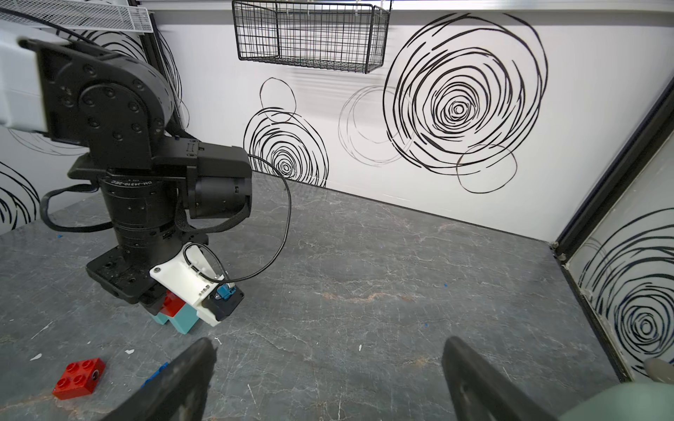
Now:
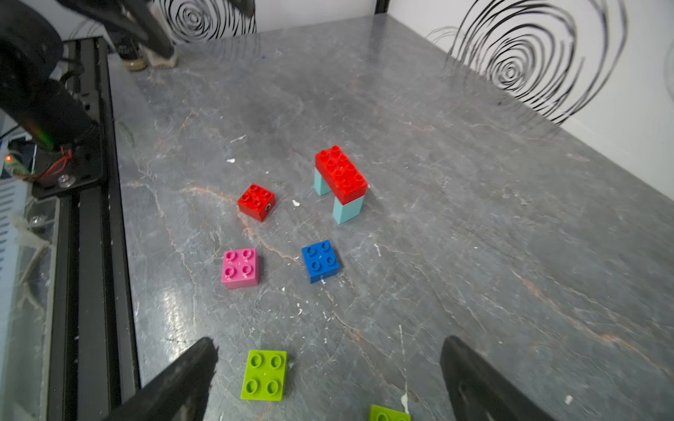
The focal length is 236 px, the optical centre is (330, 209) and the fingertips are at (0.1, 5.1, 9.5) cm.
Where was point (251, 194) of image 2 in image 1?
[68, 375]
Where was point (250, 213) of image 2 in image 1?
[74, 394]
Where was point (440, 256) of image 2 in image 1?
[267, 313]
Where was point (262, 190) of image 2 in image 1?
[83, 362]
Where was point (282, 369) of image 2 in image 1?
out of view
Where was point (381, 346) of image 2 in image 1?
[236, 412]
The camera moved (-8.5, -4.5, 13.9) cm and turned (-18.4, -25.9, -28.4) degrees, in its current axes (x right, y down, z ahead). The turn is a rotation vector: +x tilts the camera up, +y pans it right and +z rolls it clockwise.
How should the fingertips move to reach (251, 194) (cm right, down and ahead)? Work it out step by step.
Same point in image 1: (68, 375)
Lens distortion: small, but non-square pixels can throw off triangulation
Estimated depth ≈ 28.4 cm
Right of the camera = (x − centre x) × depth ÷ focal length = (251 − 330) × 28.4 ÷ 236 = -9.5 cm
Down from the camera = (y − centre y) × depth ÷ focal length = (194 − 209) × 28.4 ÷ 236 = -1.8 cm
Offset = (right, down, depth) − fingertips = (-9.5, -1.8, 28.4) − (0.1, 5.1, 9.5) = (-9.6, -6.9, 18.9) cm
Between the fingers? no
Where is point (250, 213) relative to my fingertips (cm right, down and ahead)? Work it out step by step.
Same point in image 1: (74, 394)
Lens distortion: small, but non-square pixels can throw off triangulation
Estimated depth ≈ 28.3 cm
Right of the camera = (x − centre x) × depth ÷ focal length = (250 − 330) × 28.3 ÷ 236 = -9.6 cm
Down from the camera = (y − centre y) × depth ÷ focal length = (213 − 209) × 28.3 ÷ 236 = 0.5 cm
Offset = (right, down, depth) − fingertips = (-9.6, 0.5, 28.3) − (0.1, 5.1, 9.5) = (-9.7, -4.6, 18.8) cm
Between the fingers? no
